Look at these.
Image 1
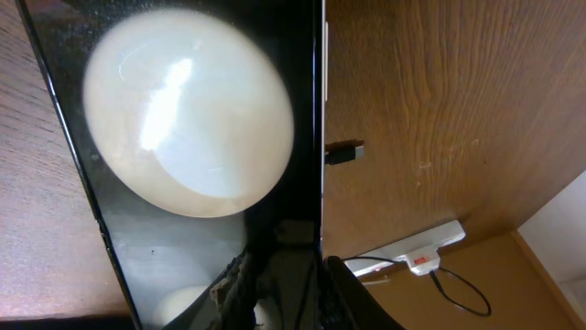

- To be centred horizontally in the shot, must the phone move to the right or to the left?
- right
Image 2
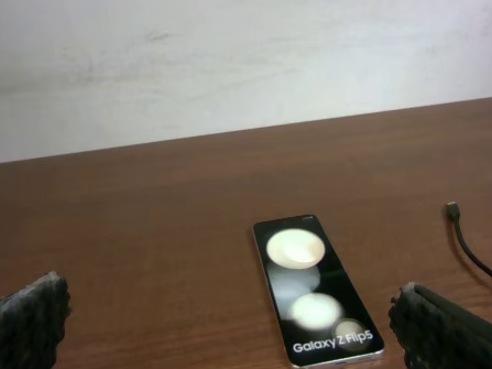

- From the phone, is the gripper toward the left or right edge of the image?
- left
